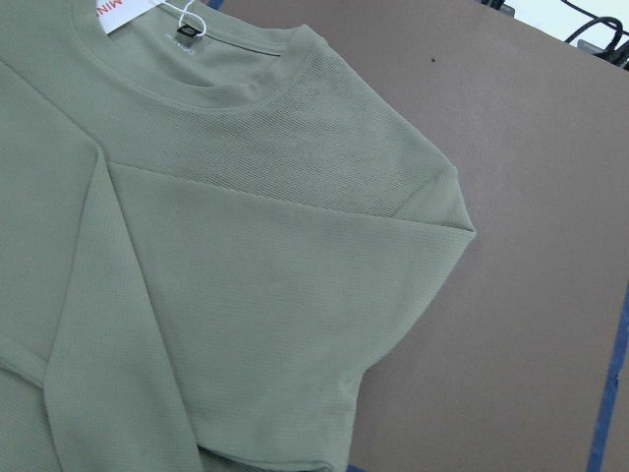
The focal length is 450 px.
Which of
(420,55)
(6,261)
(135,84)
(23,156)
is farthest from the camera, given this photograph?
(420,55)

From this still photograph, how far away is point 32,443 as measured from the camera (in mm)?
274

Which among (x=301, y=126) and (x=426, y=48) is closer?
(x=301, y=126)

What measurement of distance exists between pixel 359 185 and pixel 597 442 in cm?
24.9

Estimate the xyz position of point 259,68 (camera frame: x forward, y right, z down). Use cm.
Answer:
(36.7, -4.5, -13.4)

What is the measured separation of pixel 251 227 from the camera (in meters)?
0.33

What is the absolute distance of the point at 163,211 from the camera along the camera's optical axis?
0.32m

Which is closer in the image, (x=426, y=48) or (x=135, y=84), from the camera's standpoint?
(x=135, y=84)

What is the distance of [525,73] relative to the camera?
15.64 inches

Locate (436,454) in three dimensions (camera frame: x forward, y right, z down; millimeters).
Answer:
(304, 81, 147)

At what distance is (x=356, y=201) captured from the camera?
346 mm

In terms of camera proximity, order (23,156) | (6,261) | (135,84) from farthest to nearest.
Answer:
(135,84)
(23,156)
(6,261)

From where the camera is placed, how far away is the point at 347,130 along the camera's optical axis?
0.36 metres

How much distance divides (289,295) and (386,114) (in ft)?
0.54

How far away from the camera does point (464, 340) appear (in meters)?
0.33

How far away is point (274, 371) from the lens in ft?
1.00

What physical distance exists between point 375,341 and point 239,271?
0.352 feet

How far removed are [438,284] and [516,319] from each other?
0.07 metres

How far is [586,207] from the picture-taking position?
36.9cm

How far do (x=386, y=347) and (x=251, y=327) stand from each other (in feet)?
0.31

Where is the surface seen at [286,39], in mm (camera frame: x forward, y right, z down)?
(376, -24, -161)

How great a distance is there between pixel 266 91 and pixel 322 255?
139 millimetres
